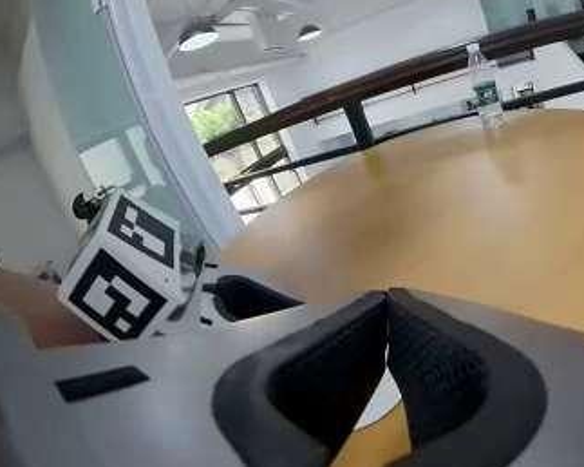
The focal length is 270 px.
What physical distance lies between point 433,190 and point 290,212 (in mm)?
385

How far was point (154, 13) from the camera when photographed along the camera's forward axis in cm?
383.4

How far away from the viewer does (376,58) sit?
5.411 m

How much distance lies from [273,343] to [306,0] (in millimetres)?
7325

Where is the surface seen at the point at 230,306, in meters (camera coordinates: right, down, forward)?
(-0.059, 0.069, 0.279)

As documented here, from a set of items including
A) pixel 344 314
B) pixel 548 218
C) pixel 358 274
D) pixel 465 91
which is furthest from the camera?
pixel 465 91

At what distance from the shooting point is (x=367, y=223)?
501 millimetres

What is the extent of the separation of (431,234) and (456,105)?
6.132 metres

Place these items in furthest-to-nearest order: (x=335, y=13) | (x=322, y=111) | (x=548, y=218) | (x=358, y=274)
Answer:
(x=335, y=13)
(x=322, y=111)
(x=358, y=274)
(x=548, y=218)

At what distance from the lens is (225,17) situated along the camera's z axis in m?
3.550

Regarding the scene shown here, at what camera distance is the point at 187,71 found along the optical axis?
445.1cm

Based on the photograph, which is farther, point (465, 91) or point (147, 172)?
point (465, 91)

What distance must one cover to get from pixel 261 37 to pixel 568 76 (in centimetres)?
512.6

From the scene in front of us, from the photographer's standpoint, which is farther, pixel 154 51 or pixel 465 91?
pixel 465 91

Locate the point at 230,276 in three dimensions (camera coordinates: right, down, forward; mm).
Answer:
(-59, 41, 283)

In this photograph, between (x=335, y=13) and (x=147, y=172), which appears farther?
(x=335, y=13)

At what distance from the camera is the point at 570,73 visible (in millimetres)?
2174

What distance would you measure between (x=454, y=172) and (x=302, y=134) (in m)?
6.634

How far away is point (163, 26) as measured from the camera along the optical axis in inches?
162.20

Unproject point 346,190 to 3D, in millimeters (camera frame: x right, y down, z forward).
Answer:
(133, -104, 682)

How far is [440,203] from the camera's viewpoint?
0.426 meters

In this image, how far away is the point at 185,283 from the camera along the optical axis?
22.8 centimetres

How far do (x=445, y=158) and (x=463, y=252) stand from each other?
1.086 feet
